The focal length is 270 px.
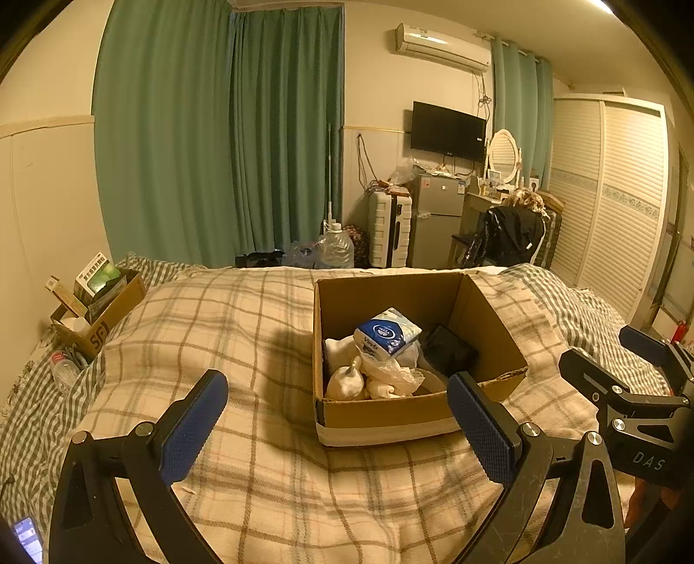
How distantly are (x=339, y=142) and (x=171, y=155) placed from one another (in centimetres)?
139.6

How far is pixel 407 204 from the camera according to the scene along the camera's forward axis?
5.918 ft

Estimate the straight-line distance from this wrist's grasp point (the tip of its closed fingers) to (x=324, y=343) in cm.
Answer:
20.1

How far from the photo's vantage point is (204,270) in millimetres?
582

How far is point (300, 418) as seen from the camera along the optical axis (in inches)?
11.21

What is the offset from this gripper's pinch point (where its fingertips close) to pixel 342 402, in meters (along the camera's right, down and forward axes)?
(0.005, 0.049, 0.071)

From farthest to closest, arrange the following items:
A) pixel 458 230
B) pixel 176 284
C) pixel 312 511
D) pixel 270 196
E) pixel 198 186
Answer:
1. pixel 270 196
2. pixel 458 230
3. pixel 198 186
4. pixel 176 284
5. pixel 312 511

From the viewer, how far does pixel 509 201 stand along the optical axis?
4.217 ft

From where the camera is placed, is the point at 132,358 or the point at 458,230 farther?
the point at 458,230

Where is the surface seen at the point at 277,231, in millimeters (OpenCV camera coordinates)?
(-540, -592, 2322)

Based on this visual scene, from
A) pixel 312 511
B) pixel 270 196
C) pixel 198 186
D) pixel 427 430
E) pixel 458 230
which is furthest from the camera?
pixel 270 196

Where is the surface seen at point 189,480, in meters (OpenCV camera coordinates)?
(-0.126, 0.156, 0.162)

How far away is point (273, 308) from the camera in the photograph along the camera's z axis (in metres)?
0.407

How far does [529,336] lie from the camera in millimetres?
332

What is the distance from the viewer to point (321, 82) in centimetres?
168.9

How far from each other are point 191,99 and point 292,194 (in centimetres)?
124.8

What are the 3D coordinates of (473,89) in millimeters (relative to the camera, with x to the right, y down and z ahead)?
(1270, -1928, 1669)

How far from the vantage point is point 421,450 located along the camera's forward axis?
260 mm

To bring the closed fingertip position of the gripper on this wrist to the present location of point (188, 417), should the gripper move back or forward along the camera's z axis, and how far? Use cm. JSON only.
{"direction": "back", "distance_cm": 5.9}

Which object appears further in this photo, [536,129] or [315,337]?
[536,129]

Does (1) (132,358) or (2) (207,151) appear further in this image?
(2) (207,151)

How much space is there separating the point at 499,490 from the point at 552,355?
21.7 cm

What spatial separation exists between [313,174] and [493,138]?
172.8 cm

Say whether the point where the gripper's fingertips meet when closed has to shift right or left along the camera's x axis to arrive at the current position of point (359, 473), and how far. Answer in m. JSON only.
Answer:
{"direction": "right", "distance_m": 0.024}

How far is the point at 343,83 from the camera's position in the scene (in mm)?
1682

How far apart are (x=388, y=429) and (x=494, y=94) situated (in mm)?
2924

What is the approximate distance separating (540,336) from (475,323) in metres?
0.127
